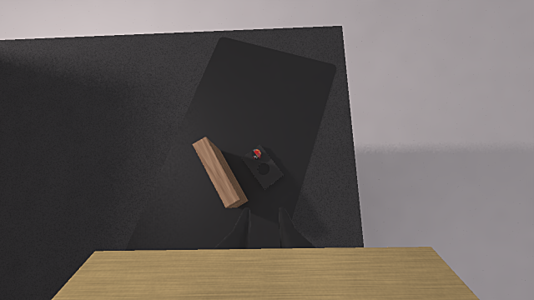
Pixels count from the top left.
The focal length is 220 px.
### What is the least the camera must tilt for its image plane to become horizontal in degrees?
approximately 14 deg

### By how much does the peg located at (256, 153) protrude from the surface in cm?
approximately 1.3 cm

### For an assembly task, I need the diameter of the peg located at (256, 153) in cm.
approximately 1.9 cm

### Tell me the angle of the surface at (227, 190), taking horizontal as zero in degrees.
approximately 0 deg

